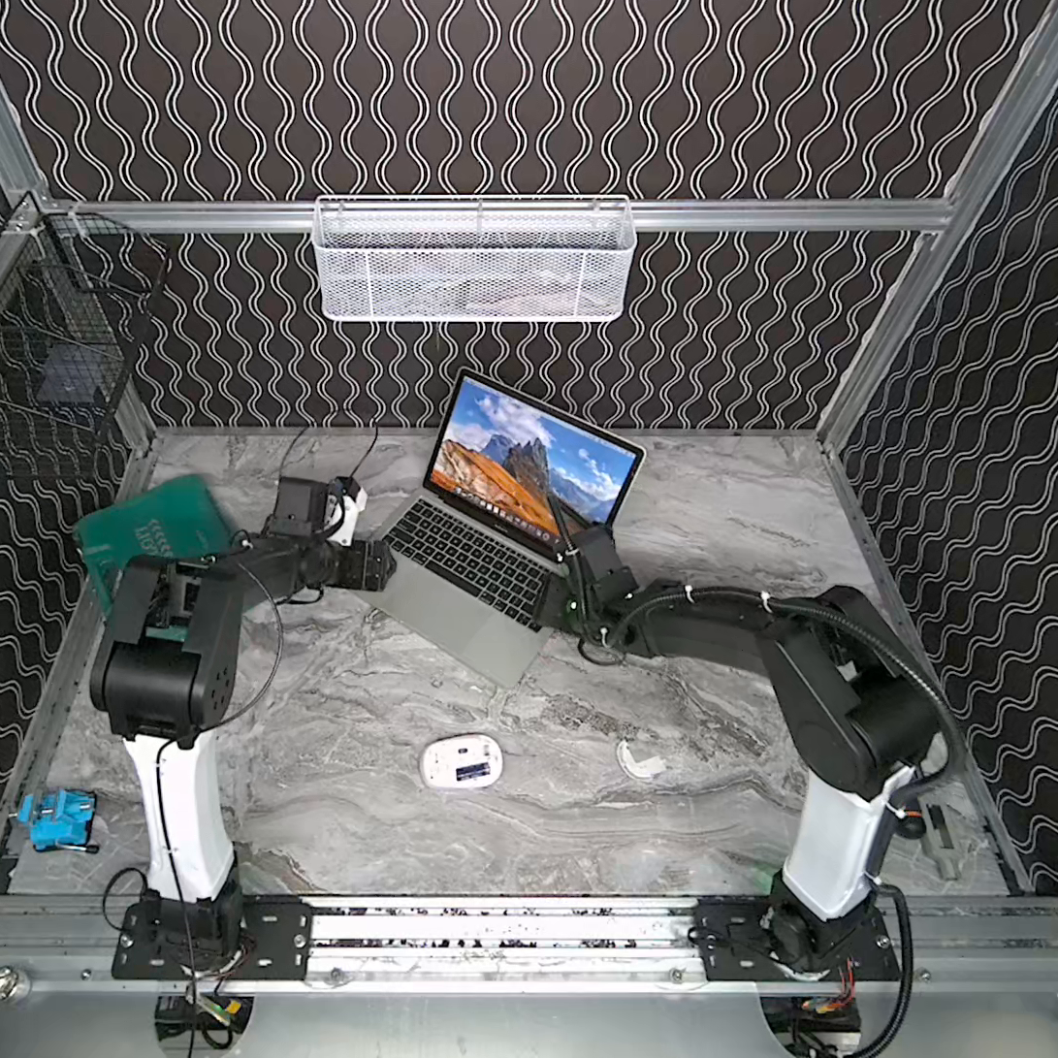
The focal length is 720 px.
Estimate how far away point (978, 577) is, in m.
0.924
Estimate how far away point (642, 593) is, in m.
0.747
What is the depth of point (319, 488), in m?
0.867
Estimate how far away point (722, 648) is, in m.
0.606
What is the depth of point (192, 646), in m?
0.547
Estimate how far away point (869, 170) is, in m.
0.927
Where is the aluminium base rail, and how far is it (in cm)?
(338, 945), 76.8 cm
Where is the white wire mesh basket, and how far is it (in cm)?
(449, 258), 104.2 cm
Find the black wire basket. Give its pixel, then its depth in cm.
(48, 351), 99.0 cm
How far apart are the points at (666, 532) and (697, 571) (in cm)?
7.8
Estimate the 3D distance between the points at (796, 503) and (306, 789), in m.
0.843
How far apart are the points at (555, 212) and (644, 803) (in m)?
0.736
